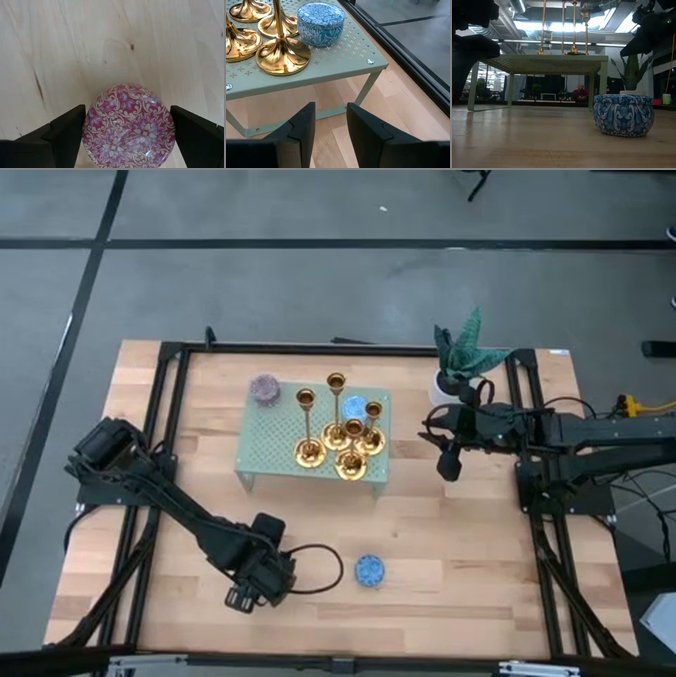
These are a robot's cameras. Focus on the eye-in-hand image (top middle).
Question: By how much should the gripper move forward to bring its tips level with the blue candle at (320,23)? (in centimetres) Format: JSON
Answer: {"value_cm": 9.6}

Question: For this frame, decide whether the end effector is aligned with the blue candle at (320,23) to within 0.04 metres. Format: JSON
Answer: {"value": false}

